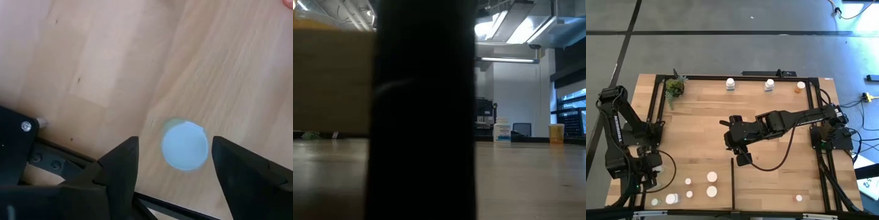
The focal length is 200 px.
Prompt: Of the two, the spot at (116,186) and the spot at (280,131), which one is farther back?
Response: The spot at (280,131).

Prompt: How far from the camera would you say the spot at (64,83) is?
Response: 21.8 centimeters.

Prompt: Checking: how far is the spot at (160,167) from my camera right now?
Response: 21.7 centimeters.

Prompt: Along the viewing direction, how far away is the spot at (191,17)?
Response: 20.6 centimeters.

